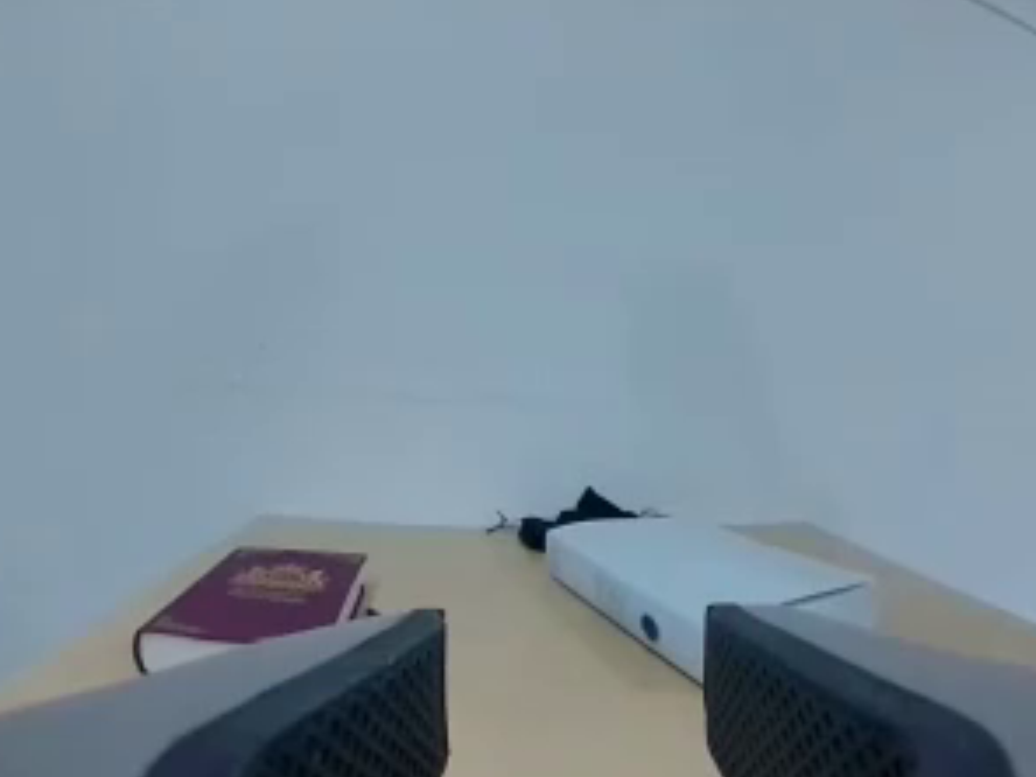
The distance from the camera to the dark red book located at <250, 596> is 40.9 cm.
